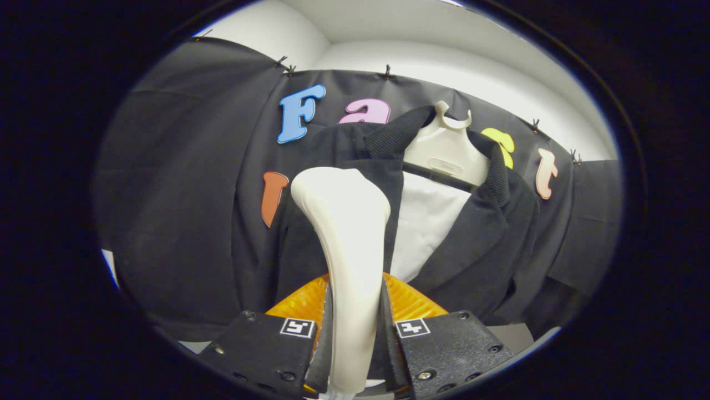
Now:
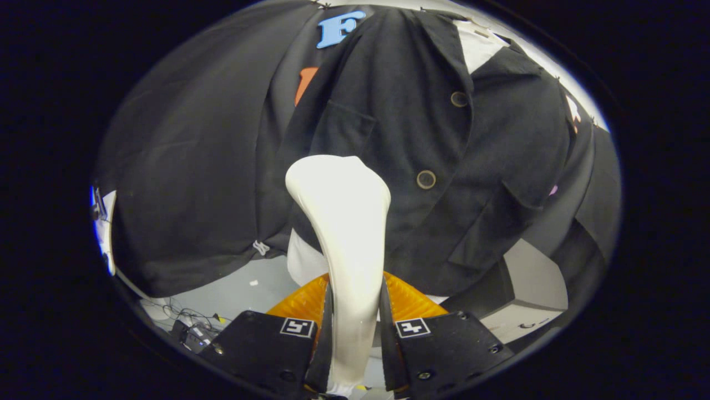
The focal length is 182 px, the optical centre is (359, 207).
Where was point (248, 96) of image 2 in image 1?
[217, 201]
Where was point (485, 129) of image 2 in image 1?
hidden
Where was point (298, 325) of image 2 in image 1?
on the gripper
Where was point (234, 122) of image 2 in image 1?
[208, 226]
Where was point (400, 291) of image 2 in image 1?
on the gripper
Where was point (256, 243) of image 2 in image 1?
hidden
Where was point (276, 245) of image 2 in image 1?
hidden
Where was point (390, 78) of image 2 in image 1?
hidden
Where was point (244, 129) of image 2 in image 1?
[218, 233]
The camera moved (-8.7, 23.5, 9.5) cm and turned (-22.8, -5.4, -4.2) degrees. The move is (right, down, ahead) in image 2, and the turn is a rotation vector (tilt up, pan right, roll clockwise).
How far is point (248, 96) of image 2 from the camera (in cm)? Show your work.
In image 1: (217, 201)
Lens distortion: too large to triangulate
Depth ≈ 57.0 cm
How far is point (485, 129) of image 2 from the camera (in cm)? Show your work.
In image 1: hidden, so can't triangulate
Depth ≈ 15.5 cm
